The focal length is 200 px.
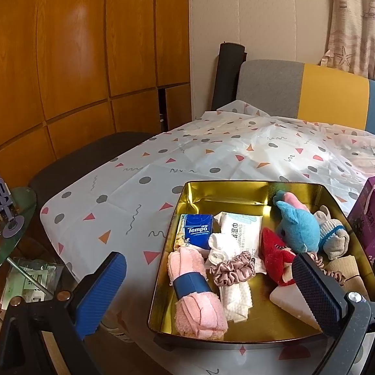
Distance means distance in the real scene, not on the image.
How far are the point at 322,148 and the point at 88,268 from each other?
73.9 cm

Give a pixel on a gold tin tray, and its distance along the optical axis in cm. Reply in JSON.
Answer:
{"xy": [226, 188], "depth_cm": 37.4}

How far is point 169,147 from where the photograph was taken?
0.659m

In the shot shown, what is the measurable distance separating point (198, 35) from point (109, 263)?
1651 millimetres

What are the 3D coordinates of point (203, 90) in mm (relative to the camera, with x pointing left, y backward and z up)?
(-110, -1441, 765)

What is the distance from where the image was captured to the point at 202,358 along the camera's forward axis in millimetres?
160

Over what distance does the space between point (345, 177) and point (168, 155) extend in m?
0.525

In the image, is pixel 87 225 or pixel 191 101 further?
pixel 191 101

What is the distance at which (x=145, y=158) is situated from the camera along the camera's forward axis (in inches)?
24.27

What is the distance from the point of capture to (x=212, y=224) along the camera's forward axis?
1.012 feet

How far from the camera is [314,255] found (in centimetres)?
21.6

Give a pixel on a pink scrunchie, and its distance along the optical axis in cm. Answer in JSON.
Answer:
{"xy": [233, 271], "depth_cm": 20.9}

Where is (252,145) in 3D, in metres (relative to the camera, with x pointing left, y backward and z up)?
(-0.198, -0.582, 0.132)

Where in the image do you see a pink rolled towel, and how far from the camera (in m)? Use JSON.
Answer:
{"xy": [193, 296], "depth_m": 0.190}

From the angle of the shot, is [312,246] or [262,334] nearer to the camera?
[262,334]

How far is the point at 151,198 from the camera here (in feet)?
1.404

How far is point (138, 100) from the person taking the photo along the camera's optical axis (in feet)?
3.628

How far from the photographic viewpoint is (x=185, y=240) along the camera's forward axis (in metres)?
0.280

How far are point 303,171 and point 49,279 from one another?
0.912 meters

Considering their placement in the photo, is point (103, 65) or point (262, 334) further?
point (103, 65)
